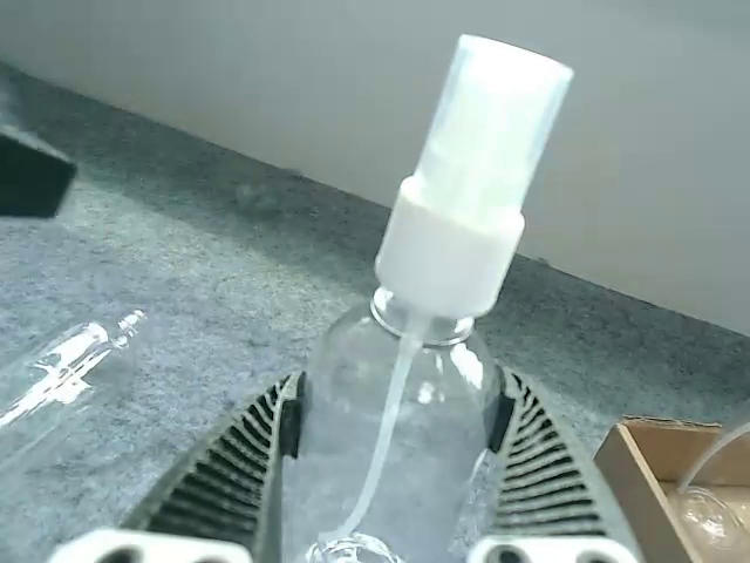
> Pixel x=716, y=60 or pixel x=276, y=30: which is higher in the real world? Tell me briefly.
Pixel x=716, y=60 is higher.
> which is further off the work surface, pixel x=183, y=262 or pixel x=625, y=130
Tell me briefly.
It's pixel x=625, y=130.
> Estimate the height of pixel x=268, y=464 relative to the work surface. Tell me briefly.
Its height is 5.3 inches.
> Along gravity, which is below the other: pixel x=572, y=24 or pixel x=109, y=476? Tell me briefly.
It's pixel x=109, y=476.
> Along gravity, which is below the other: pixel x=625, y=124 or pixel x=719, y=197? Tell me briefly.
It's pixel x=719, y=197.
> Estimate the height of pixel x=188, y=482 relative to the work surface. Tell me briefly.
Its height is 5.4 inches.
